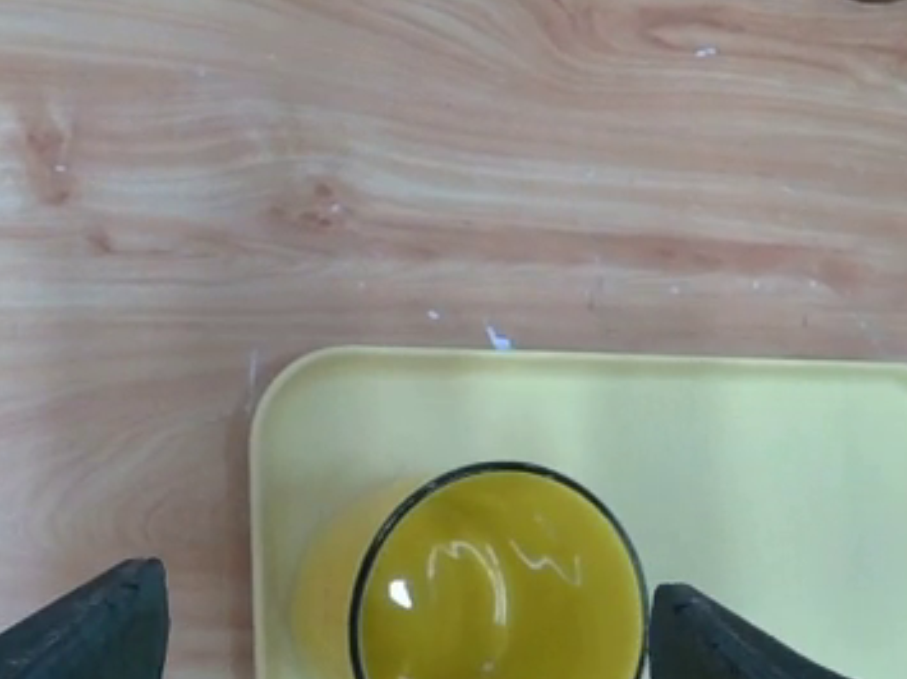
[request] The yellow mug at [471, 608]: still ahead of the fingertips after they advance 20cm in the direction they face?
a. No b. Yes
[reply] a
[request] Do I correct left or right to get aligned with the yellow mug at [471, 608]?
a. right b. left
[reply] a
